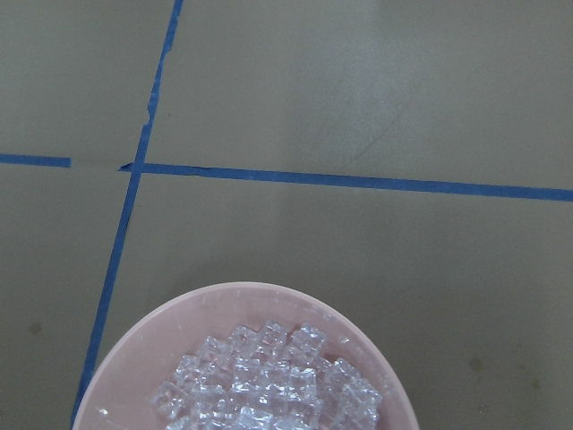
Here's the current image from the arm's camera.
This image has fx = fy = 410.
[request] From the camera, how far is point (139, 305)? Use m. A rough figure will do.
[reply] approx. 0.36 meters
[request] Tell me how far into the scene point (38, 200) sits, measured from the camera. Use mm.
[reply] approx. 405 millimeters
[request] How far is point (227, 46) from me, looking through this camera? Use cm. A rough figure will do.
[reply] approx. 43 centimeters
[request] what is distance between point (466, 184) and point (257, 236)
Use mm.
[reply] approx. 187 millimeters
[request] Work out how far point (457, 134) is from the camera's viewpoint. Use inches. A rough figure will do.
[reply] approx. 15 inches
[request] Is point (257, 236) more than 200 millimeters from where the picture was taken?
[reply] yes
